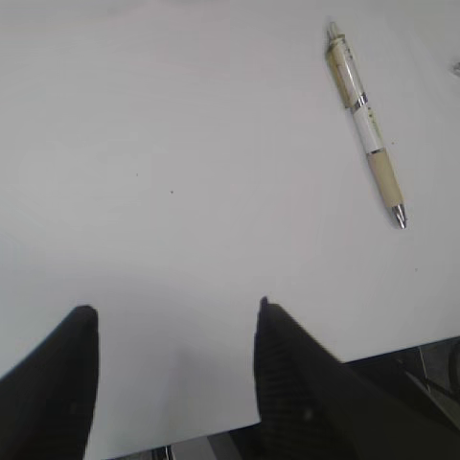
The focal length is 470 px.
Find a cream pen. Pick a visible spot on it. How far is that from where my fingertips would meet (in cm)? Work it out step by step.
Where the fingertips would meet: at (178, 338), depth ≈ 12.0 cm
Cream pen: at (365, 125), depth ≈ 32.0 cm
Forward = object depth - fingertip depth = 32.0 - 12.0 = 20.0 cm
Right of the fingertips ≈ 13.0 cm
Down from the fingertips ≈ -9.2 cm
Straight-line distance = √(forward² + right² + down²) = √(20.0² + 13.0² + (-9.2)²) = 25.6 cm
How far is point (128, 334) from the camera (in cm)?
30.2
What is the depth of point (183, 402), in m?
0.301
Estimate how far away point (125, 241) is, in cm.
30.7
